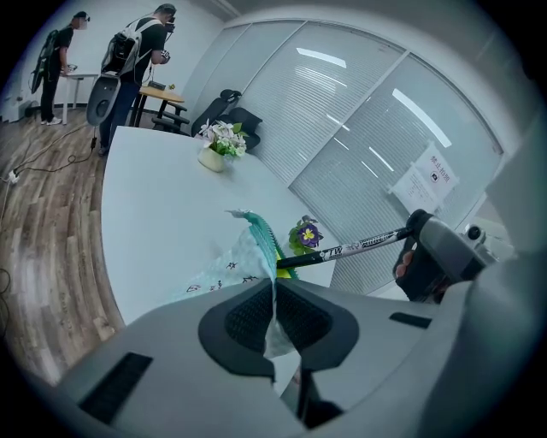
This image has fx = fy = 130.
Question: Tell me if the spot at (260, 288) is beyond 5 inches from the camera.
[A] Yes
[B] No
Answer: [B]

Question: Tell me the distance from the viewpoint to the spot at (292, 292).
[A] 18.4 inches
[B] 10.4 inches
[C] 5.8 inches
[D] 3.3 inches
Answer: [D]

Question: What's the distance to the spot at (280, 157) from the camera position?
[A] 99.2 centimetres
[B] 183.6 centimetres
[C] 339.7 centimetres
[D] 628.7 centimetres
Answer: [A]

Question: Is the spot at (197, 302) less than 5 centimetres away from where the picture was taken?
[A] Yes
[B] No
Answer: [B]

